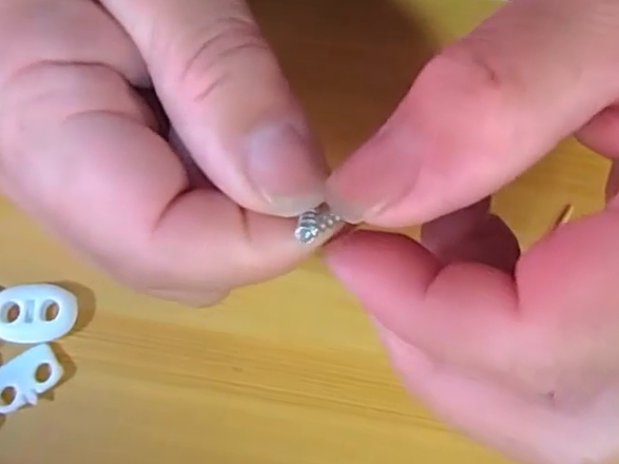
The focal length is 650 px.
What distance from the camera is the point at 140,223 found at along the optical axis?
0.343ft

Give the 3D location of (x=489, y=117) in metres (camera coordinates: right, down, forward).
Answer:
(0.027, -0.017, 0.096)

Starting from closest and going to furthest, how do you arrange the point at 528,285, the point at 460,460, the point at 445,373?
the point at 528,285 → the point at 445,373 → the point at 460,460

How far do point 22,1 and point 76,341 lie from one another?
0.321ft

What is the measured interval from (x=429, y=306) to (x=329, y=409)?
82 millimetres

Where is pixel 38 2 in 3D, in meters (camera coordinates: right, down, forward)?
(-0.047, -0.039, 0.108)

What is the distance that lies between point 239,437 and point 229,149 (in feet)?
0.31

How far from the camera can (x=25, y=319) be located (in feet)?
0.56

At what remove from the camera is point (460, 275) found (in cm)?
10.2

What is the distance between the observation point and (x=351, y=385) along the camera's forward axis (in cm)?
17.4

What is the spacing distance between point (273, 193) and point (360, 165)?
1.5cm

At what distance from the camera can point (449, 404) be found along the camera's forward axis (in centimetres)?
11.7

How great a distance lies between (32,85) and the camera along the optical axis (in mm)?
104

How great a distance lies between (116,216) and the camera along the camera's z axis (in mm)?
104

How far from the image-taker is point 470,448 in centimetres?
17.1

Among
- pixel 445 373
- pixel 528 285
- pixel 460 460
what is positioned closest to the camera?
pixel 528 285

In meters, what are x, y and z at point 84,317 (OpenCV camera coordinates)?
(-0.061, 0.023, 0.177)

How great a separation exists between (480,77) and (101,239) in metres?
0.07

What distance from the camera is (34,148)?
0.10 metres

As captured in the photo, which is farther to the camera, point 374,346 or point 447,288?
point 374,346

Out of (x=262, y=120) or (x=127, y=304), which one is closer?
(x=262, y=120)

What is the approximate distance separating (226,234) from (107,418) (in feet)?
0.30

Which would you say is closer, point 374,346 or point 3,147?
point 3,147
